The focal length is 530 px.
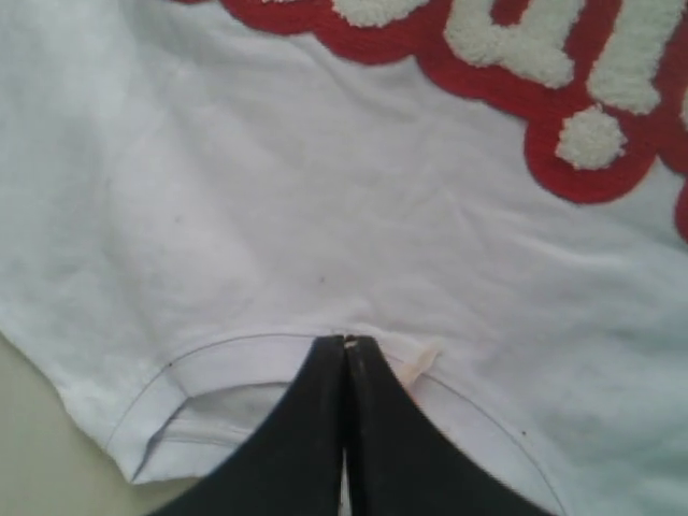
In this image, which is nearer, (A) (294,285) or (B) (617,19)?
(B) (617,19)

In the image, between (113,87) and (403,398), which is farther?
(113,87)

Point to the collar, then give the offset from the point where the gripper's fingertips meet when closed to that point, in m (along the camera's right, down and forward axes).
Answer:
(215, 367), offset (-0.054, 0.023, 0.101)

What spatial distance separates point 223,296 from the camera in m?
0.217

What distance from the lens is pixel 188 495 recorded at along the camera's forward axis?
6.2 centimetres

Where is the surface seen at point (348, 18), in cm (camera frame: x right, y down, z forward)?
(0.2, -7.4, 18.3)

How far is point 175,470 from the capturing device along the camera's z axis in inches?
9.38

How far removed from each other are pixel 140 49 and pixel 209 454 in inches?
6.73

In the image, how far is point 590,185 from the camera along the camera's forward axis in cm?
17.3

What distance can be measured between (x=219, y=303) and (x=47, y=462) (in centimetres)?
13.0

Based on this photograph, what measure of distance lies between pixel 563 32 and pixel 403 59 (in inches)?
1.98

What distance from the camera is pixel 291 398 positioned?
0.288 ft

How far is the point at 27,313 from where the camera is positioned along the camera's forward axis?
24.7 centimetres

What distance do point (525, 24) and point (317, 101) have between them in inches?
2.88

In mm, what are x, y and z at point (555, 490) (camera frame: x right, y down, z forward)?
(76, 92, 191)

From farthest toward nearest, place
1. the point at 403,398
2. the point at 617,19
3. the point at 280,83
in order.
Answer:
the point at 280,83 → the point at 617,19 → the point at 403,398

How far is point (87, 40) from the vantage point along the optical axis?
8.47 inches

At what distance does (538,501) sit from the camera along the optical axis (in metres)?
0.192
